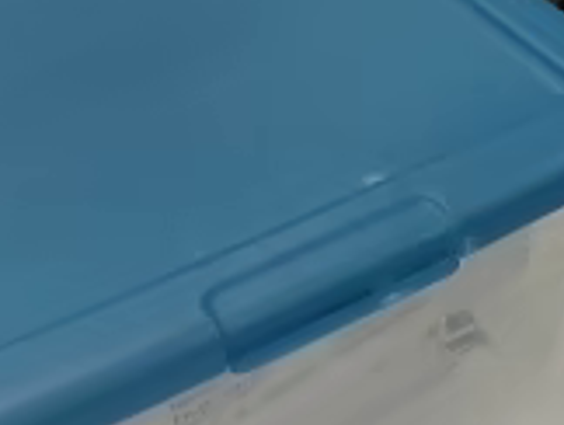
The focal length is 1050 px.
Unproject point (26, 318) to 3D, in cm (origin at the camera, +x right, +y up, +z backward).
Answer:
(-7.6, -3.2, -32.4)

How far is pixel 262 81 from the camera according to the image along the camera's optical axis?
399 mm

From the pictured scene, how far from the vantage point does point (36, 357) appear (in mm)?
306

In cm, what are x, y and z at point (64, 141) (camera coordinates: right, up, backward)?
(-7.7, 2.5, -38.4)

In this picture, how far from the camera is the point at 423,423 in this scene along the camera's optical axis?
475mm

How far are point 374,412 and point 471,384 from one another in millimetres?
61

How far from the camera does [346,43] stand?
411 mm

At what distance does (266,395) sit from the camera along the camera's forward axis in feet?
1.237

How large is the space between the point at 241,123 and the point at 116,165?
0.047 metres

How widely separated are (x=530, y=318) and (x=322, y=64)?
15.2 centimetres

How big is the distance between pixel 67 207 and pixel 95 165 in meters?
0.021

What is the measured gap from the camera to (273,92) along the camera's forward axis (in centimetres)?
39.4

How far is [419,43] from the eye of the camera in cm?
40.5

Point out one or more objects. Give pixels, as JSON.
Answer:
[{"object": "blue lid", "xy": [154, 113]}]

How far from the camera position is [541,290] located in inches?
17.58
